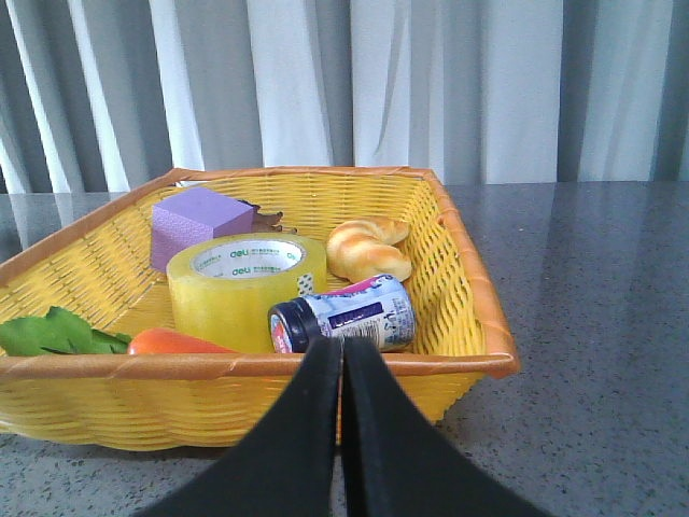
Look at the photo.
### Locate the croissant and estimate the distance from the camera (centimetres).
(368, 248), 42.5cm

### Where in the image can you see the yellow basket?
(474, 312)

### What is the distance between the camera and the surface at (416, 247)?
Its depth is about 45.6cm.

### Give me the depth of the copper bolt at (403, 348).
I can't see the copper bolt here.

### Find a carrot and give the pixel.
(178, 343)

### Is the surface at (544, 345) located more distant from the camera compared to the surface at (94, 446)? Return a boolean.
true

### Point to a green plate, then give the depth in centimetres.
I don't see any green plate in this image.

